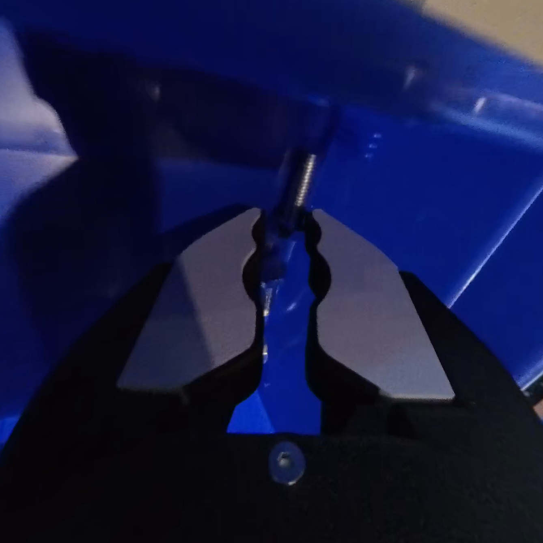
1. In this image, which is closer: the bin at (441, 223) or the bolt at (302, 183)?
the bin
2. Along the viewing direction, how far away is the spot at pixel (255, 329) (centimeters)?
8 centimeters
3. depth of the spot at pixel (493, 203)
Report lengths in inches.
3 inches
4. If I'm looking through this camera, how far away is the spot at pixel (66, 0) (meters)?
0.03 meters
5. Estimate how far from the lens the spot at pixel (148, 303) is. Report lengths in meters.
0.08 meters
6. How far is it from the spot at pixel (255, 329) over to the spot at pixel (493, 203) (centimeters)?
7 centimeters
